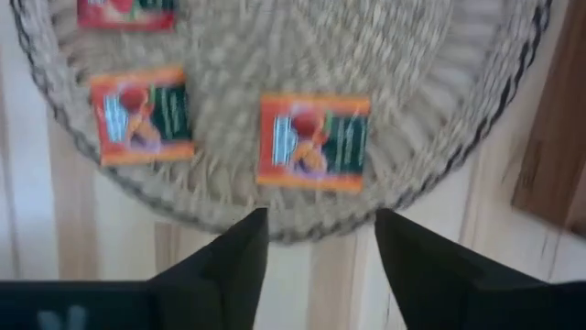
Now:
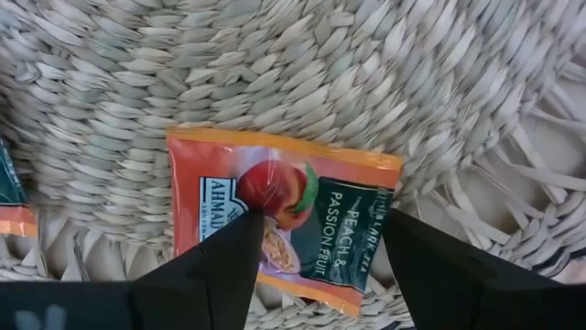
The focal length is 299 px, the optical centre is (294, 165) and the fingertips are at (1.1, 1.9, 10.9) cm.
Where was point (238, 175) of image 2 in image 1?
[292, 118]
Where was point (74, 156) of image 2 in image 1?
[213, 118]
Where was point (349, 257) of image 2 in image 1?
[351, 156]
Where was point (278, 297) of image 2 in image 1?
[313, 195]
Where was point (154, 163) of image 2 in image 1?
[250, 118]
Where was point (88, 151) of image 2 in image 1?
[219, 115]
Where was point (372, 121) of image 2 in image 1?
[353, 87]
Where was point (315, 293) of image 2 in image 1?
[334, 183]
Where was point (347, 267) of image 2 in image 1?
[351, 164]
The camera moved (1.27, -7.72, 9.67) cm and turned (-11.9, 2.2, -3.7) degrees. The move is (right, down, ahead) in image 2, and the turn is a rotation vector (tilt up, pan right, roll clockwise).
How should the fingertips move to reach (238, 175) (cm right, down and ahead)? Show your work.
Same point in image 1: (292, 118)
Lens distortion: small
Corrected for the turn = (292, 118) rotated by (11.9, -2.2, 3.7) degrees = (285, 51)
Parallax in y = 51 - 175 = -124 px
Pixels from centre = 51 - 165 = -114 px
Depth = (focal length * move down - pixels from centre * move ahead) / parallax = (299 * (-7.72) - (-114) * 9.67) / (-124) = (-2308.28 - (-1102.38)) / (-124) = -1205.9 / (-124) = 9.7 cm
Right of the camera = (x - centre x) * depth / focal length = (238 - 294) * 9.7 / 299 = -1.8 cm
Down from the camera = (y - centre y) * depth / focal length = (175 - 165) * 9.7 / 299 = 0.3 cm
Offset = (right, down, depth) - fingertips = (-1.8, 0.3, 9.7) - (1.1, 1.9, 10.9) = (-2.9, -1.6, -1.2) cm
Between the fingers? no
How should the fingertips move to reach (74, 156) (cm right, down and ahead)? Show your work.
Same point in image 1: (213, 118)
Lens distortion: small
Corrected for the turn = (213, 118) rotated by (11.9, -2.2, 3.7) degrees = (201, 44)
Parallax in x = 201 - 74 = 127 px
Pixels from centre = 201 - 294 = -93 px
Depth = (focal length * move right - pixels from centre * move ahead) / parallax = (299 * 1.27 - (-93) * 9.67) / 127 = (379.73 - (-899.31)) / 127 = 1279.04 / 127 = 10.1 cm
Right of the camera = (x - centre x) * depth / focal length = (74 - 294) * 10.1 / 299 = -7.4 cm
Down from the camera = (y - centre y) * depth / focal length = (156 - 165) * 10.1 / 299 = -0.3 cm
Offset = (right, down, depth) - fingertips = (-7.4, -0.3, 10.1) - (1.1, 1.9, 10.9) = (-8.5, -2.2, -0.8) cm
Between the fingers? no
